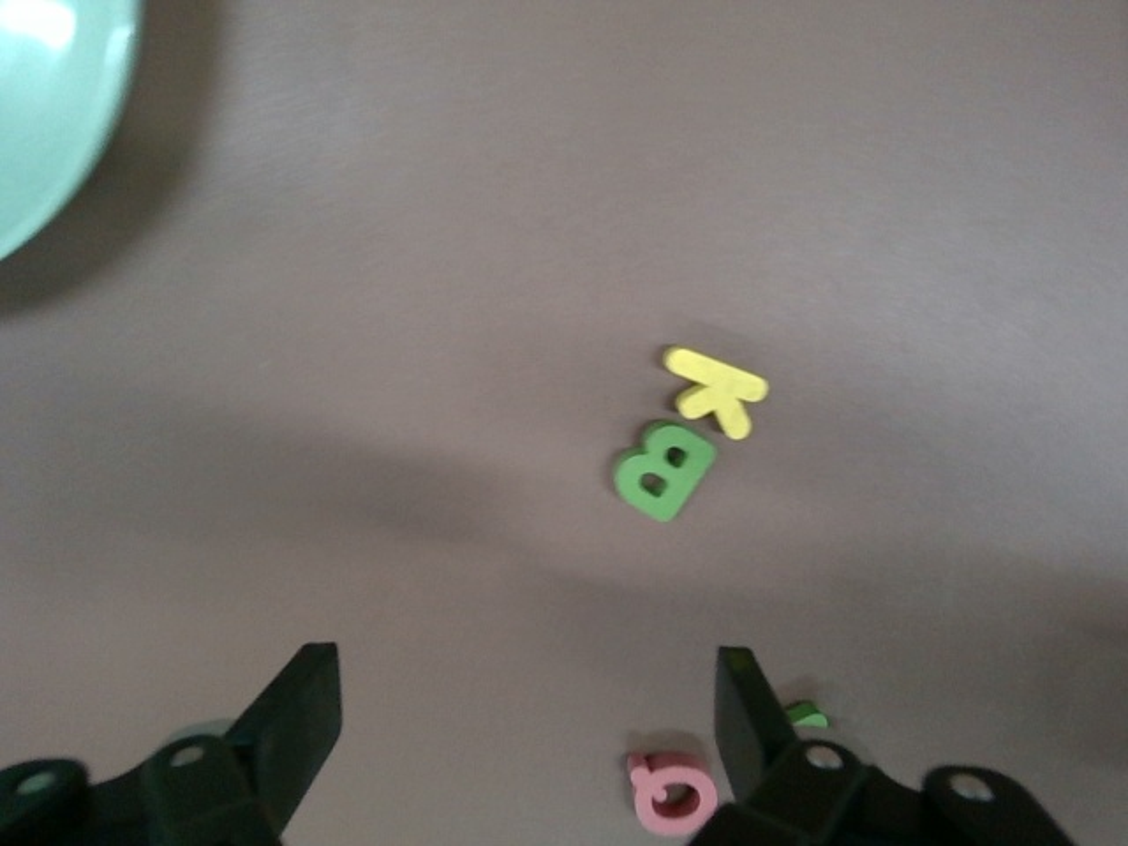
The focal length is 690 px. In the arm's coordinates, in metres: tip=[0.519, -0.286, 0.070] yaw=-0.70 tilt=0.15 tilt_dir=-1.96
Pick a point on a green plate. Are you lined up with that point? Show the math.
Green plate: at (67, 51)
Where the gripper would land: (529, 558)
Error right in the image ≈ -0.121 m
Error up in the image ≈ 0.159 m
Image right, in the arm's axes = (cos(yaw), sin(yaw)) = (cos(-0.70), sin(-0.70)) = (0.765, -0.644)
Image up, in the arm's axes = (-sin(yaw), cos(yaw)) = (0.644, 0.765)
Move = error right * image right + error up * image up = -0.121 * (0.765, -0.644) + 0.159 * (0.644, 0.765) = (0.010, 0.200) m
New position = tip + move = (0.519, -0.286) + (0.010, 0.200) = (0.529, -0.086) m
Length of the move = sqrt(0.010^2 + 0.200^2) = 0.200 m
Lined up (within 0.02 m)? 0.200 >= 0.02, so no
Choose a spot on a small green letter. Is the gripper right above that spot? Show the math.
Small green letter: at (660, 474)
Where the gripper would land: (529, 558)
Error right in the image ≈ 0.044 m
Error up in the image ≈ 0.032 m
Image right, in the arm's axes = (cos(yaw), sin(yaw)) = (cos(-0.70), sin(-0.70)) = (0.765, -0.644)
Image up, in the arm's axes = (-sin(yaw), cos(yaw)) = (0.644, 0.765)
Move = error right * image right + error up * image up = 0.044 * (0.765, -0.644) + 0.032 * (0.644, 0.765) = (0.054, -0.004) m
New position = tip + move = (0.519, -0.286) + (0.054, -0.004) = (0.573, -0.290) m
Length of the move = sqrt(0.054^2 + (-0.004)^2) = 0.054 m
Lined up (within 0.02 m)? 0.054 >= 0.02, so no
